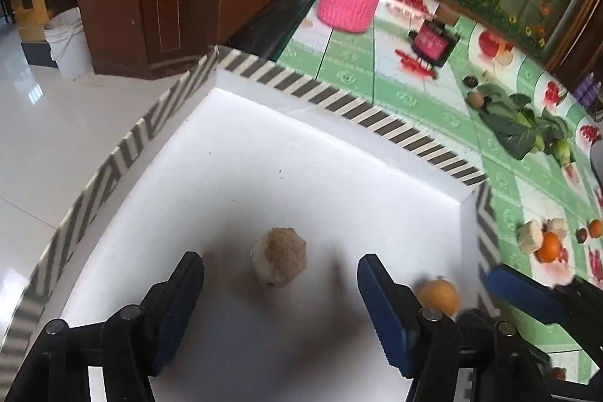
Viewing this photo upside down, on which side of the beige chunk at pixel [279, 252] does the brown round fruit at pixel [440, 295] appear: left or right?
Left.

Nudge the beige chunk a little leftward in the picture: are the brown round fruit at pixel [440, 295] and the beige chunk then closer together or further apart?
Further apart.

